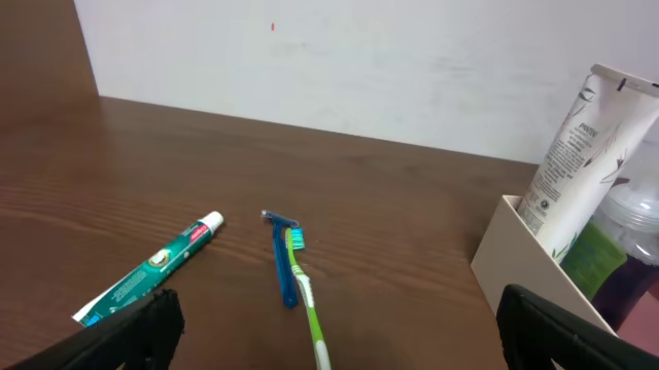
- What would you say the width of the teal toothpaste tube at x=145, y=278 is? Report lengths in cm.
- 2.4 centimetres
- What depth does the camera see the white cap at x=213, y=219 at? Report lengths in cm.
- 34.7 centimetres
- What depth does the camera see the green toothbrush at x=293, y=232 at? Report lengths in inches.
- 14.1 inches
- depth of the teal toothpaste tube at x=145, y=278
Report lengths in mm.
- 283 millimetres
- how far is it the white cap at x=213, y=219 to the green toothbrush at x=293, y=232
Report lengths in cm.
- 8.4 centimetres
